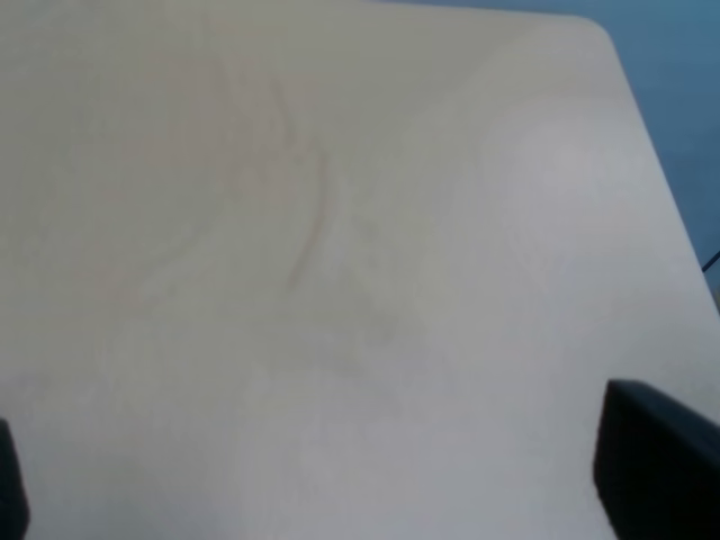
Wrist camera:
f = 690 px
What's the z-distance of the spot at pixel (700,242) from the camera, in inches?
37.8 in

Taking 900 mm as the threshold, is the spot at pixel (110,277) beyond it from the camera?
no

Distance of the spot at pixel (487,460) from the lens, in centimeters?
37.3 cm

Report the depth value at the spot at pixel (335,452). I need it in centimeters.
36.9 cm

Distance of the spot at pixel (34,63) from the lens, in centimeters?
51.8 cm

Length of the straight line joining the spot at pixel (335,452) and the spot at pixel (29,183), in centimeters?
26.8 cm

